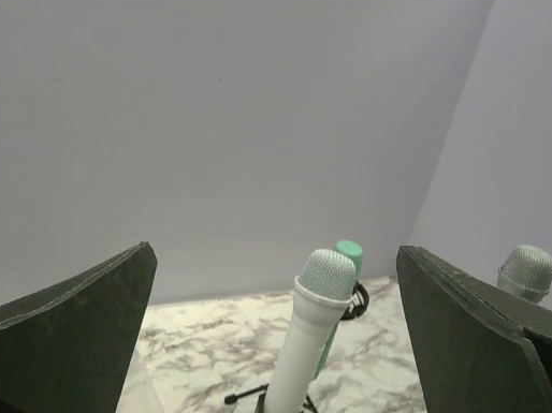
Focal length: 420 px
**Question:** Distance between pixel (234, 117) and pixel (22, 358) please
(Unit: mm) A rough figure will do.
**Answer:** I get 754 millimetres.

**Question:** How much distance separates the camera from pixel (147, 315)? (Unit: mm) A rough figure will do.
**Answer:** 890 millimetres.

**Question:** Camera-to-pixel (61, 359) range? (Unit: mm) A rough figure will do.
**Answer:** It's roughly 94 millimetres from the lens.

